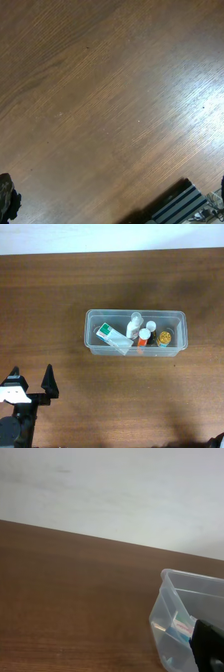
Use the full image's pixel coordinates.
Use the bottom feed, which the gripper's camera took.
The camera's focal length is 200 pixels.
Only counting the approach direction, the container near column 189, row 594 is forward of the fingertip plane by 0.22 meters.
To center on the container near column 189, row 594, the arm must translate right.
